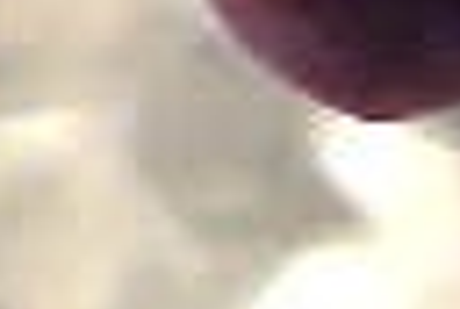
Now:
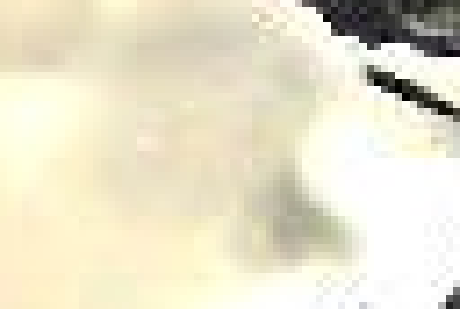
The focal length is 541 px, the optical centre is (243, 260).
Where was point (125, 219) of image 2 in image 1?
[185, 219]
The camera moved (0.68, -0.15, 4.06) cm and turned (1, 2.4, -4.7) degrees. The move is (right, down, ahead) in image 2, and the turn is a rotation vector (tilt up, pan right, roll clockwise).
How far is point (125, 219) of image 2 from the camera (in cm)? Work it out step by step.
Match in image 1: (185, 219)
Lens distortion: small
With the camera's turn undone = (185, 219) rotated by (-1, -2.4, 4.7) degrees = (165, 223)
Disparity in x = 165 - 125 = 40 px
Pixels from centre = 165 - 243 = -78 px
Depth = (focal length · move right - pixels from centre · move ahead) / disparity = (541 · 0.68 - (-78) · 4.06) / 40 = (367.88 - (-316.68)) / 40 = 684.56 / 40 = 17.1 cm
